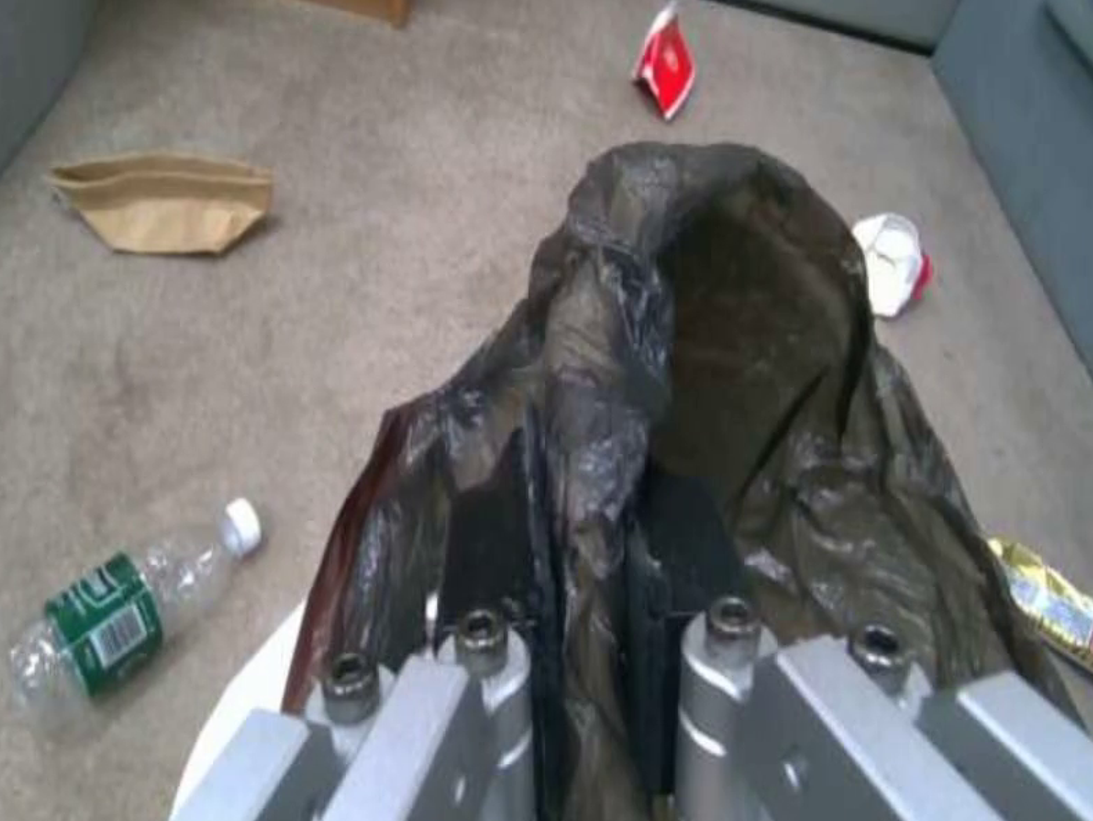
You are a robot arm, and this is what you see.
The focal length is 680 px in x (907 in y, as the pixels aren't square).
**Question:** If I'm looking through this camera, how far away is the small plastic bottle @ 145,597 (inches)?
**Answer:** 18.9

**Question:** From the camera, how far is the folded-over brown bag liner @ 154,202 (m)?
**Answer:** 0.725

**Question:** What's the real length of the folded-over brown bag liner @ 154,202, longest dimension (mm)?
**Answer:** 204

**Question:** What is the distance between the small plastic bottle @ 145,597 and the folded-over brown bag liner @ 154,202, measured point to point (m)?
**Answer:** 0.390

